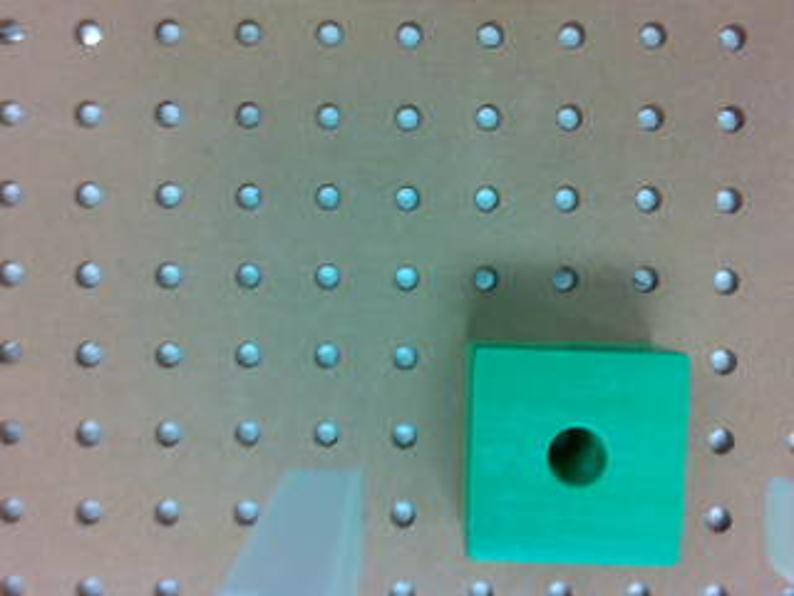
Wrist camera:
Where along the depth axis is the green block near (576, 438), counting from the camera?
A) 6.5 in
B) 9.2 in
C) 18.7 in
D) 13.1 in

B

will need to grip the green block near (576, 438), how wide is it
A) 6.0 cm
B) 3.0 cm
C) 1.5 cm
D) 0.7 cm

A

